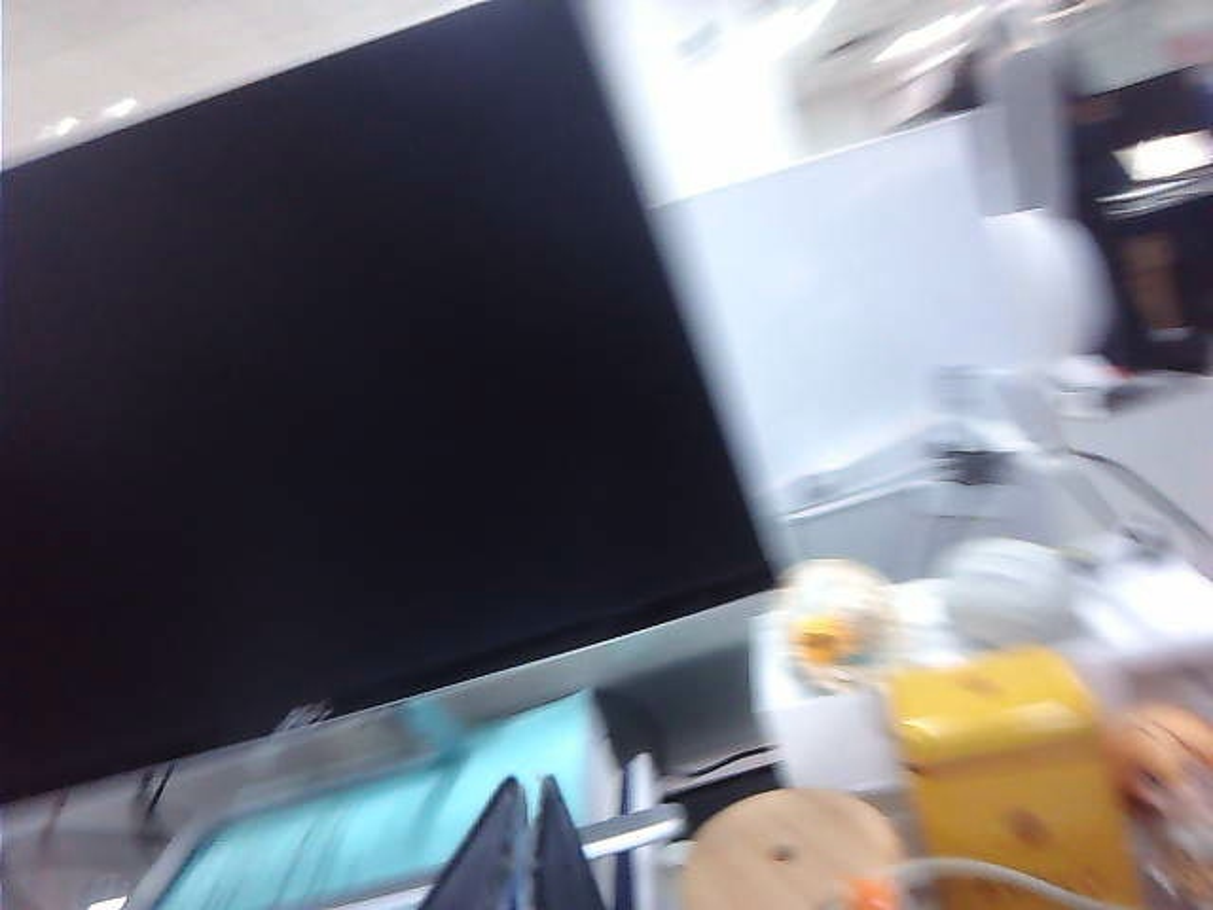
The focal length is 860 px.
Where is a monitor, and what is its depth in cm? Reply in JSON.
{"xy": [361, 399], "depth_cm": 41.5}
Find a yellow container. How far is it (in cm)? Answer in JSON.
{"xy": [1005, 759], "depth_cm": 36.7}
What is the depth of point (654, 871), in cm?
46.9
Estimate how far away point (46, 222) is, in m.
0.388
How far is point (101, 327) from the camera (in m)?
0.402
